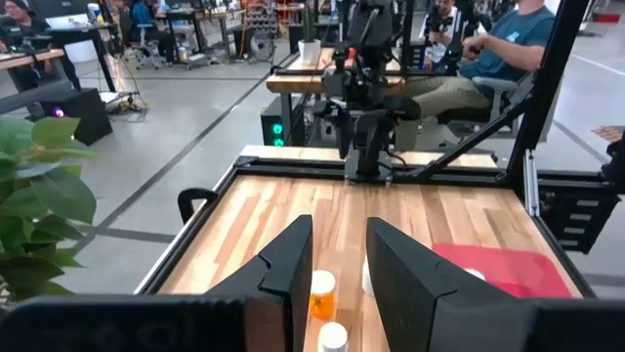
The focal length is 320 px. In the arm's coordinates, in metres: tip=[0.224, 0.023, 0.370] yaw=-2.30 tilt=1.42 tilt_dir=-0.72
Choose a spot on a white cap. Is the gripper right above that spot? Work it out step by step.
White cap: at (333, 332)
Where the gripper would land: below the picture
Gap right in the picture ~ -0.001 m
Gap up in the picture ~ 0.178 m
Picture right, in the arm's axes = (cos(yaw), sin(yaw)) = (cos(-2.30), sin(-2.30)) = (-0.666, -0.746)
Picture up, in the arm's axes = (-sin(yaw), cos(yaw)) = (0.746, -0.666)
Move = gap right * picture right + gap up * picture up = -0.001 * (-0.666, -0.746) + 0.178 * (0.746, -0.666) = (0.133, -0.118) m
New position = tip + move = (0.224, 0.023) + (0.133, -0.118) = (0.357, -0.095) m
Distance to move = sqrt(0.133**2 + (-0.118)**2) = 0.178 m
Lined up (within 0.02 m)? 0.178 >= 0.02, so no
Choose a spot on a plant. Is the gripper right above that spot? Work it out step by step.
Plant: at (46, 197)
Where the gripper would land: below the picture
Gap right in the picture ~ -0.156 m
Gap up in the picture ~ 0.055 m
Picture right, in the arm's axes = (cos(yaw), sin(yaw)) = (cos(-2.30), sin(-2.30)) = (-0.666, -0.746)
Picture up, in the arm's axes = (-sin(yaw), cos(yaw)) = (0.746, -0.666)
Move = gap right * picture right + gap up * picture up = -0.156 * (-0.666, -0.746) + 0.055 * (0.746, -0.666) = (0.145, 0.080) m
New position = tip + move = (0.224, 0.023) + (0.145, 0.080) = (0.369, 0.103) m
Distance to move = sqrt(0.145**2 + 0.080**2) = 0.166 m
Lined up (within 0.02 m)? 0.166 >= 0.02, so no
